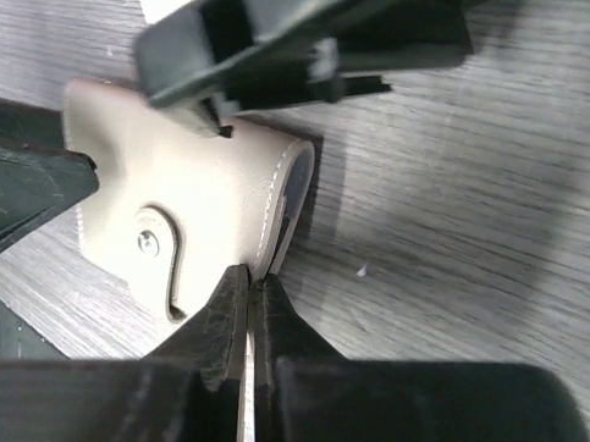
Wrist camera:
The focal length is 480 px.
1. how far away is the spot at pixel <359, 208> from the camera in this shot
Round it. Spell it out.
Fourteen centimetres
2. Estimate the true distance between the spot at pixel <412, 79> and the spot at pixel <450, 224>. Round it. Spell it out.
Four centimetres
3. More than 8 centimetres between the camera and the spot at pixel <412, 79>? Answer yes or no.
Yes
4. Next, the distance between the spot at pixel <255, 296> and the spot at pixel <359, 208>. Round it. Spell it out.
Four centimetres
